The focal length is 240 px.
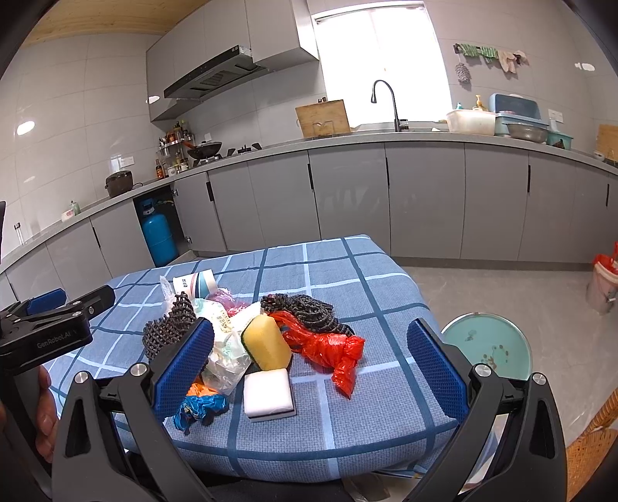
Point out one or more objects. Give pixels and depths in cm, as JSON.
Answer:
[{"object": "pale green stool", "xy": [489, 348], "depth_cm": 40.6}, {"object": "yellow sponge", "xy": [269, 342], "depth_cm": 26.6}, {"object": "white sponge", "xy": [269, 392], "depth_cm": 22.9}]

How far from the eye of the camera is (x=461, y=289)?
42.24 inches

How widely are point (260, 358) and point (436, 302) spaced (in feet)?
3.42

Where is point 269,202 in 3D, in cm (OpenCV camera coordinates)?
(-25.7, -33.1, 150.3)

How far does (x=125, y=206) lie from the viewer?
1.35 meters

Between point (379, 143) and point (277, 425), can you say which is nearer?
point (277, 425)

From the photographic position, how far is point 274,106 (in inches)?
67.91

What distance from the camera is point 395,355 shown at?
0.28 m

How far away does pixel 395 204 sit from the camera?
1210mm

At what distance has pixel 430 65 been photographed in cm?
114.9

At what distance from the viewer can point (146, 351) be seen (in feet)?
0.81

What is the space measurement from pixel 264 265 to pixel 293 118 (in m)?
1.62

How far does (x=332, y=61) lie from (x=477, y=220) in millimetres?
1538

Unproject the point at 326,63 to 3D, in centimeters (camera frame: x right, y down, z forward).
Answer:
(13.4, -148.1, 142.2)

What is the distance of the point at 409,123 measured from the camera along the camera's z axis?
140.9cm

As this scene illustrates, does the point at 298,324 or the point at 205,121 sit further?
the point at 205,121

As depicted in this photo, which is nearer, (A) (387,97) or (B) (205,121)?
(A) (387,97)

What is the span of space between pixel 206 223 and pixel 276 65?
4.607ft
